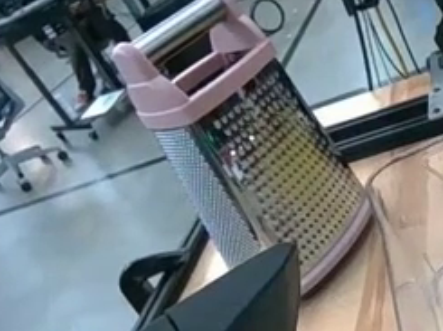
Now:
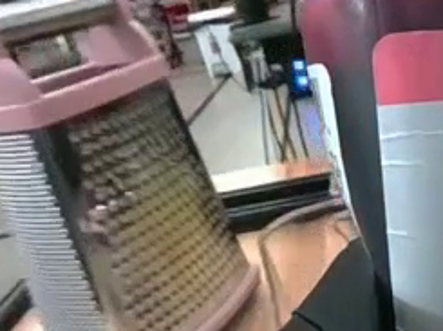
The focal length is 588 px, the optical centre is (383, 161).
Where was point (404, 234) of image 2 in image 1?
moved
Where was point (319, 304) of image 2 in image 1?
on the gripper
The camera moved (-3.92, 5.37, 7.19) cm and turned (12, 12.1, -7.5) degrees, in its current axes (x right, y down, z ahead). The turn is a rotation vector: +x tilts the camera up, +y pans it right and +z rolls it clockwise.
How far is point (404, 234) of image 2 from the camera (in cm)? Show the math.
Same point in image 1: it moved, so can't triangulate
Depth ≈ 8.3 cm
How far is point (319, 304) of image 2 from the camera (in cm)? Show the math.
Same point in image 1: it moves with the camera, so can't triangulate
Depth ≈ 7.7 cm
